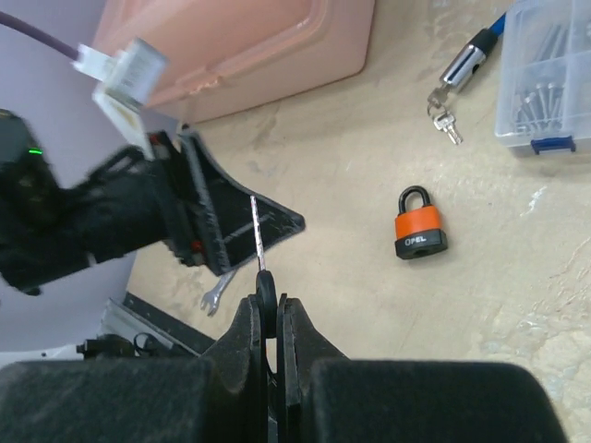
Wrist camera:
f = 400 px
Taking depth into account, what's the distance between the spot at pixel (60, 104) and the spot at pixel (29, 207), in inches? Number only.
23.1
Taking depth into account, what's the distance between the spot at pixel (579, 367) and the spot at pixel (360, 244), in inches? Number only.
8.6
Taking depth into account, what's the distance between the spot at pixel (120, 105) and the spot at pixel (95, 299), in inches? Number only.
25.5
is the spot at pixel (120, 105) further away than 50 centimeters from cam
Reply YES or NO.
NO
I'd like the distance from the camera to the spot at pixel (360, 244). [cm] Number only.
44.3
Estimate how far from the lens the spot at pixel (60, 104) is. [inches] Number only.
27.2
